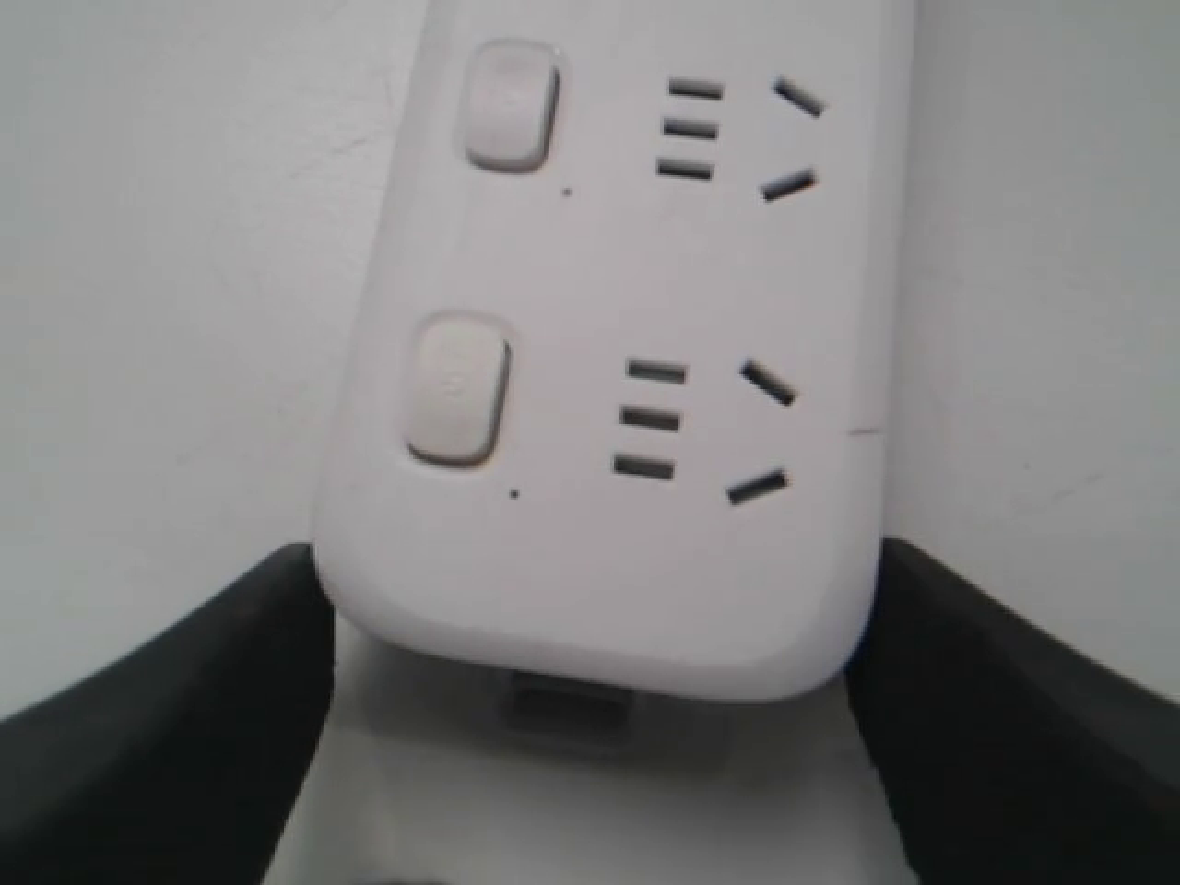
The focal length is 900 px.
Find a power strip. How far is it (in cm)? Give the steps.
Pixel: (603, 474)
Edges: (361, 320), (887, 354)
Size in pixels = √((887 − 361)² + (354 − 320)²) = 527 px
Actual size ≈ 6.5 cm
Distance from the camera = focal length × actual size / size in pixels = 900 × 6.5 / 527 = 11.1 cm
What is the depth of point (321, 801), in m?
0.129
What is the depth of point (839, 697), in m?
0.134
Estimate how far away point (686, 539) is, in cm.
10.2
